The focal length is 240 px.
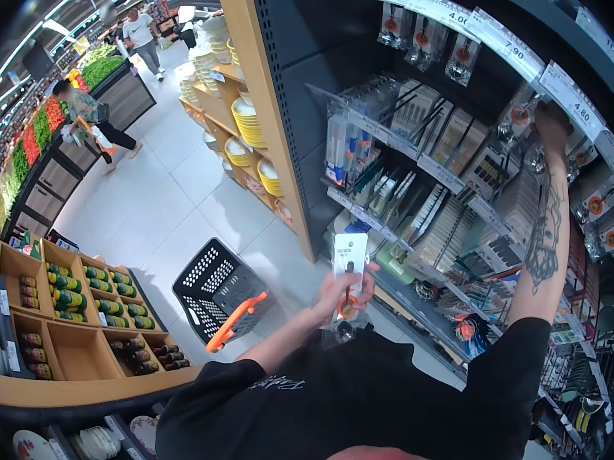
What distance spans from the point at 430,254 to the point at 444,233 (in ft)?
0.312

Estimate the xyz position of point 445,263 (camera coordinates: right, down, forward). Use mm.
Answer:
(474, 112, 709)

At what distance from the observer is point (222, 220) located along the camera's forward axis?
5.917 ft

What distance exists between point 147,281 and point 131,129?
2.237m

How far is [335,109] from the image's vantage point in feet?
1.732

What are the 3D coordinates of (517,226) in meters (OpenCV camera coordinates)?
(0.467, -0.013, 0.372)

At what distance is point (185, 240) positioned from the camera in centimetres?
178.5

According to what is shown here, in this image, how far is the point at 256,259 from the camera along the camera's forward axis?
1.627m

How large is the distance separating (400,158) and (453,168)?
0.228m

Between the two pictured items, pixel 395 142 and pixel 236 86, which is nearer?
pixel 395 142

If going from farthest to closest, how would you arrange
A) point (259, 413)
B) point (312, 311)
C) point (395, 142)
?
point (395, 142) > point (312, 311) > point (259, 413)

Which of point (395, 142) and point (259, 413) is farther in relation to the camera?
point (395, 142)

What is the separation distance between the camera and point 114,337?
2.968 feet

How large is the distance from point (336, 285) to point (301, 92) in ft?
1.370

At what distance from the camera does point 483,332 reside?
0.896 m

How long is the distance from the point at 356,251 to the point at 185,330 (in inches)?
67.02

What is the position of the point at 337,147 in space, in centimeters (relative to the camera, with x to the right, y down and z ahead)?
(8.3, -22.3, 61.0)

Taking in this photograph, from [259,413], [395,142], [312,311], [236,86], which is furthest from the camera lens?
[236,86]

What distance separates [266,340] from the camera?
387mm

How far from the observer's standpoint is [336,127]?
0.561 meters

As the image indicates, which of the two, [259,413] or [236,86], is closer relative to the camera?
[259,413]

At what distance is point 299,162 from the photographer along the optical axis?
0.677 meters

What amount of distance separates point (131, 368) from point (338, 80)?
169.5 cm
